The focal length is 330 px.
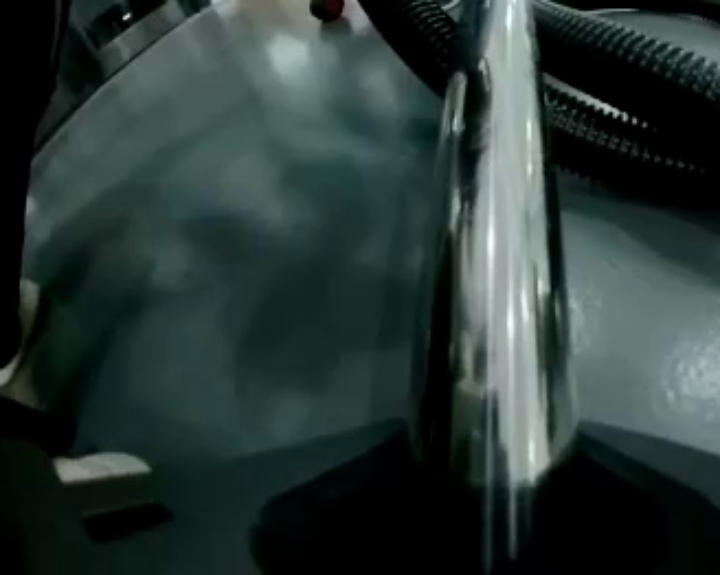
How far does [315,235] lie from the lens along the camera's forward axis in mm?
209

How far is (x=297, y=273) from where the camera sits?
199 mm

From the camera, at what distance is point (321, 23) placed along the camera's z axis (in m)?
0.457

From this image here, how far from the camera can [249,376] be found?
7.00 inches

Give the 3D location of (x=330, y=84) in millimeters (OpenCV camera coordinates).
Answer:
(-42, -202, 316)

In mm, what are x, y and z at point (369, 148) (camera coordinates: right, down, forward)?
(3, -101, 236)

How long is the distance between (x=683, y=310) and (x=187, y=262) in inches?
11.80

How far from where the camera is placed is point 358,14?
43.4cm

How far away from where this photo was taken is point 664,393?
9.3 centimetres

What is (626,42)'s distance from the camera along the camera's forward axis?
0.101m

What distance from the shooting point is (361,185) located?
0.715ft

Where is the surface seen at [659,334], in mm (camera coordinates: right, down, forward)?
(124, 24, 102)

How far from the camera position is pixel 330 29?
424 mm

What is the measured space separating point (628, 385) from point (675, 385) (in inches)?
0.83
